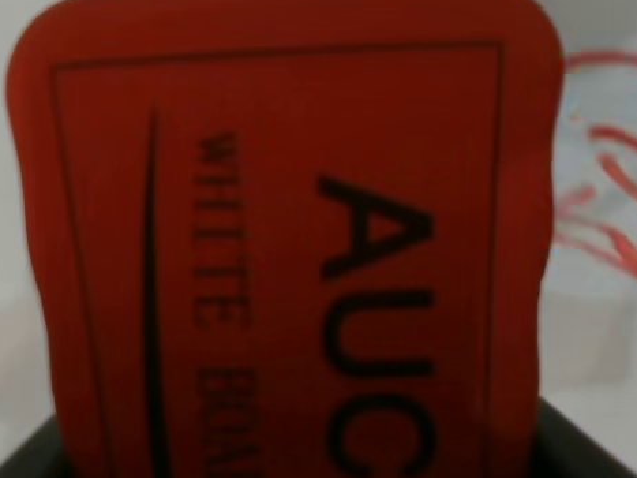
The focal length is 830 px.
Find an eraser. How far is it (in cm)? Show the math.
Position in the image: (289, 269)
Opposite edges: (30, 257), (547, 257)
Apparent size = 547 - 30 = 517 px
Actual size: about 5.7 cm
Distance = focal length * actual size / apparent size = 830 * 5.7 / 517 = 9.2 cm
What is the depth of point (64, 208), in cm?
9.0
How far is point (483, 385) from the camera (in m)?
0.10
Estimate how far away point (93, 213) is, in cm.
9.0
